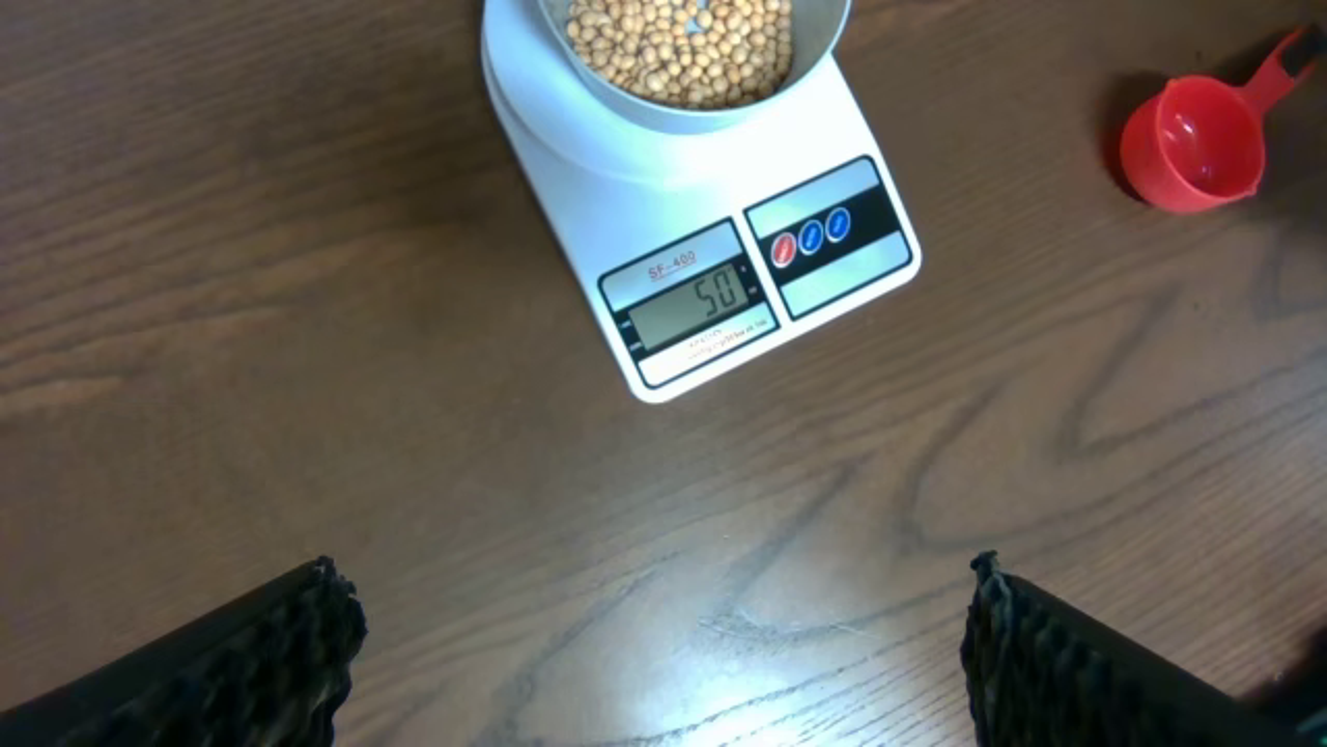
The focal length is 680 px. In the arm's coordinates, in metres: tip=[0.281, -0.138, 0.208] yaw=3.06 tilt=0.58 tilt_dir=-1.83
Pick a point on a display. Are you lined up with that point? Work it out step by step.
Display: pixel (708, 297)
Where the gripper would land: (613, 498)
Error right in the picture ≈ 0.040 m
Error up in the picture ≈ 0.090 m
Picture right, in the arm's axes = (cos(yaw), sin(yaw)) = (cos(3.06), sin(3.06)) = (-0.997, 0.082)
Picture up, in the arm's axes = (-sin(yaw), cos(yaw)) = (-0.082, -0.997)
Move = error right × picture right + error up × picture up = 0.040 × (-0.997, 0.082) + 0.090 × (-0.082, -0.997) = (-0.047, -0.086) m
Target = tip + move = (0.281, -0.138) + (-0.047, -0.086) = (0.234, -0.224) m
Length of the move = √((-0.047)² + (-0.086)²) = 0.098 m
Lined up (within 0.02 m)? 0.098 ≥ 0.02, so no
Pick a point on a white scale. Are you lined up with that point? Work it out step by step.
White scale: pixel (735, 229)
Where the gripper would land: (613, 498)
Error right in the picture ≈ 0.051 m
Error up in the picture ≈ 0.121 m
Picture right, in the arm's axes = (cos(yaw), sin(yaw)) = (cos(3.06), sin(3.06)) = (-0.997, 0.082)
Picture up, in the arm's axes = (-sin(yaw), cos(yaw)) = (-0.082, -0.997)
Move = error right × picture right + error up × picture up = 0.051 × (-0.997, 0.082) + 0.121 × (-0.082, -0.997) = (-0.061, -0.116) m
Target = tip + move = (0.281, -0.138) + (-0.061, -0.116) = (0.220, -0.254) m
Length of the move = √((-0.061)² + (-0.116)²) = 0.131 m
Lined up (within 0.02 m)? 0.131 ≥ 0.02, so no
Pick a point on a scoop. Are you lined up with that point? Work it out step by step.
Scoop: pixel (1191, 148)
Where the gripper would land: (613, 498)
Error right in the picture ≈ 0.290 m
Error up in the picture ≈ 0.177 m
Picture right, in the arm's axes = (cos(yaw), sin(yaw)) = (cos(3.06), sin(3.06)) = (-0.997, 0.082)
Picture up, in the arm's axes = (-sin(yaw), cos(yaw)) = (-0.082, -0.997)
Move = error right × picture right + error up × picture up = 0.290 × (-0.997, 0.082) + 0.177 × (-0.082, -0.997) = (-0.304, -0.153) m
Target = tip + move = (0.281, -0.138) + (-0.304, -0.153) = (-0.023, -0.291) m
Length of the move = √((-0.304)² + (-0.153)²) = 0.340 m
Lined up (within 0.02 m)? 0.340 ≥ 0.02, so no
